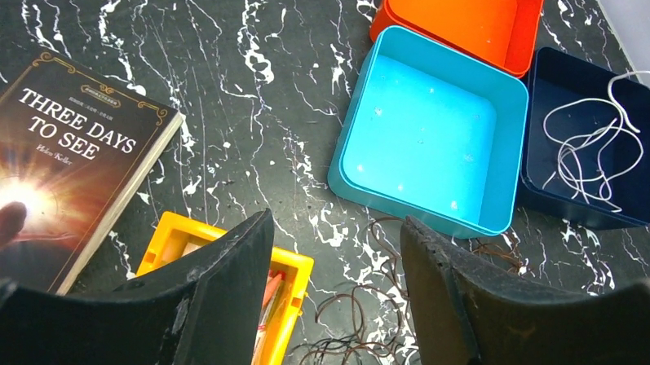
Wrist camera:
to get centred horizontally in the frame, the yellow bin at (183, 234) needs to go right.
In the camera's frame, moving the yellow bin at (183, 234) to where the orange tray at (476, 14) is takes 0.303m to the right, 0.265m up and 0.211m forward.
